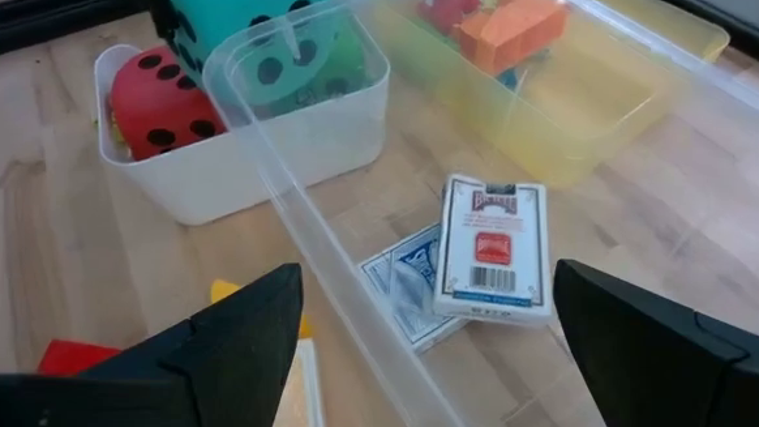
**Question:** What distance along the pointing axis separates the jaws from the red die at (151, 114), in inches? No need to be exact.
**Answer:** 7 inches

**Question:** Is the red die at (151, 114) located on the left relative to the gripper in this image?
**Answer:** yes

